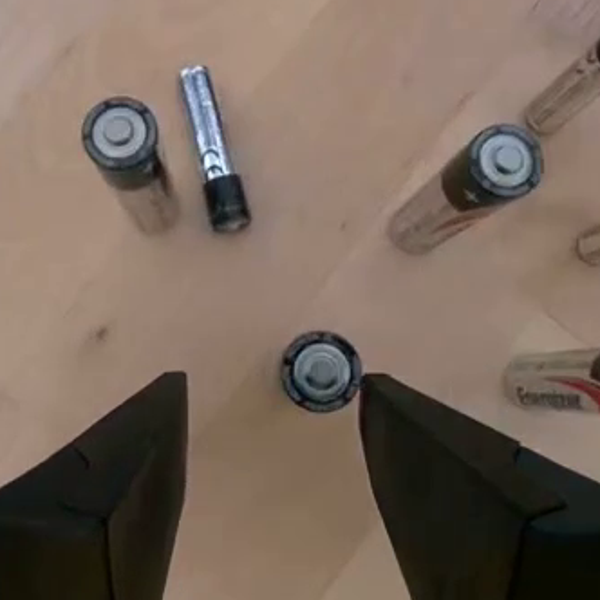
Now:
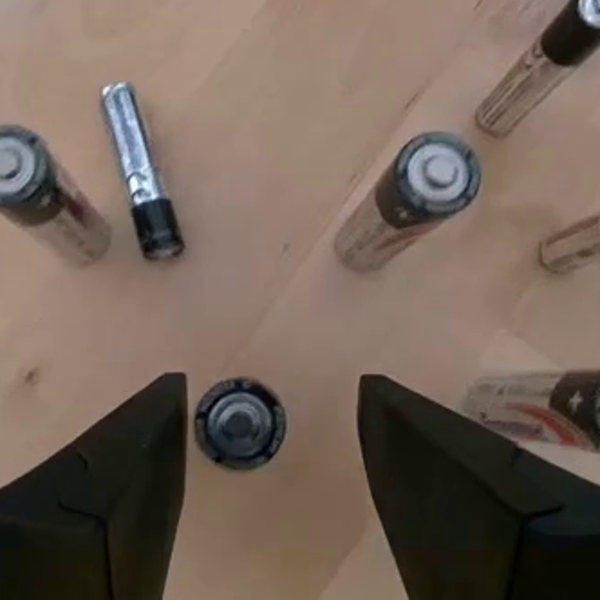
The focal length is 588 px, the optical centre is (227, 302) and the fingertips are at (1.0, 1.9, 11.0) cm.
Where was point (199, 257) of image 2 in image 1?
[262, 231]
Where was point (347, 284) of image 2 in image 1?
[398, 264]
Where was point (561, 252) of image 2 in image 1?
[599, 244]
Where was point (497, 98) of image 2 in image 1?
[548, 99]
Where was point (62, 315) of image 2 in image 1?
[133, 279]
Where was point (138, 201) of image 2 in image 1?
[211, 176]
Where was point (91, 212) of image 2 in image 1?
[170, 183]
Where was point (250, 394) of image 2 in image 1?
[331, 345]
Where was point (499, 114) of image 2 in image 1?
[548, 114]
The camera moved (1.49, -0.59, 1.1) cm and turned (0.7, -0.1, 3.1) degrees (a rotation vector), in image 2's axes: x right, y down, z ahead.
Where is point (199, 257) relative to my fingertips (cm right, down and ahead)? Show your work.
Match in image 1: (262, 231)
Lens distortion: small
With the camera's turn undone = (262, 231) rotated by (-0.7, 0.1, -3.1) degrees = (259, 236)
Shift in x = 259 − 199 = 60 px
Pixels from centre = 259 − 227 = 32 px
Depth = (focal length × move right − pixels from centre × move ahead) / shift = (588 × 1.49 − 32 × 1.1) / 60 = (876.12 − 35.2) / 60 = 840.92 / 60 = 14.0 cm
Right of the camera = (x − centre x) × depth / focal length = (199 − 227) × 14.0 / 588 = -0.7 cm
Down from the camera = (y − centre y) × depth / focal length = (257 − 302) × 14.0 / 588 = -1.1 cm
From the fingertips = (right, down, depth) − fingertips = (-0.7, -1.1, 14.0) − (1.0, 1.9, 11.0) = (-1.7, -3.0, 3.0) cm
Between the fingers? no
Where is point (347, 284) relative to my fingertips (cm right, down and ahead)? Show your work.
Match in image 1: (398, 264)
Lens distortion: small
With the camera's turn undone = (398, 264) rotated by (-0.7, 0.1, -3.1) degrees = (397, 262)
Shift in x = 397 − 347 = 50 px
Pixels from centre = 397 − 227 = 170 px
Depth = (focal length × move right − pixels from centre × move ahead) / shift = (588 × 1.49 − 170 × 1.1) / 50 = (876.12 − 187) / 50 = 689.12 / 50 = 13.8 cm
Right of the camera = (x − centre x) × depth / focal length = (347 − 227) × 13.8 / 588 = 2.8 cm
Down from the camera = (y − centre y) × depth / focal length = (284 − 302) × 13.8 / 588 = -0.4 cm
From the fingertips = (right, down, depth) − fingertips = (2.8, -0.4, 13.8) − (1.0, 1.9, 11.0) = (1.8, -2.3, 2.8) cm
Between the fingers? no
